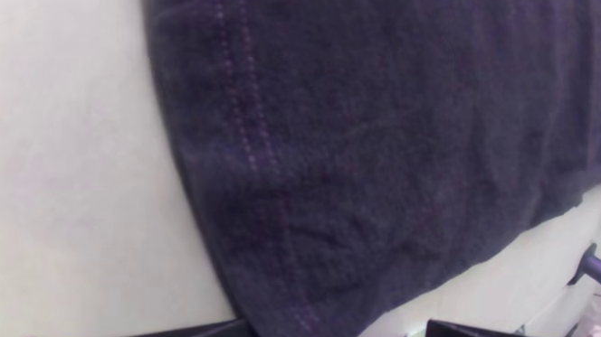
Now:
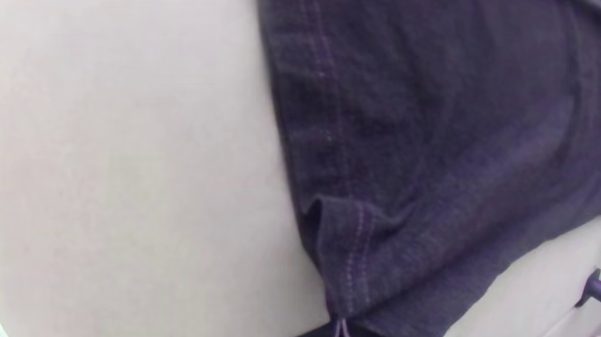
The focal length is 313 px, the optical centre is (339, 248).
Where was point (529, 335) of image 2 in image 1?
[517, 317]
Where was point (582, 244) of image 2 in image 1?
[582, 214]
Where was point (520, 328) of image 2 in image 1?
[510, 309]
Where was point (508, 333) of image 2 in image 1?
[496, 315]
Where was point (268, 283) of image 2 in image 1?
[145, 243]
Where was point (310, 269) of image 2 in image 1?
[205, 221]
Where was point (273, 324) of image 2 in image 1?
[164, 304]
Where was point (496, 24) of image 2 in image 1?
out of view
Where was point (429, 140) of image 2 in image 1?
[398, 34]
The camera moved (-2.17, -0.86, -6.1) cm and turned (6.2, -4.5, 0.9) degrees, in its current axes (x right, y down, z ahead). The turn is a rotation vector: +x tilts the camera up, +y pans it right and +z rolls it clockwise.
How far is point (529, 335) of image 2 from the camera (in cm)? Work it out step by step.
Same point in image 1: (517, 317)
Lens distortion: too large to triangulate
Depth by eye ≈ 31.2 cm
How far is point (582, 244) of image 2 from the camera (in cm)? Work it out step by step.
Same point in image 1: (582, 214)
Lens distortion: too large to triangulate
Depth by eye ≈ 29.6 cm
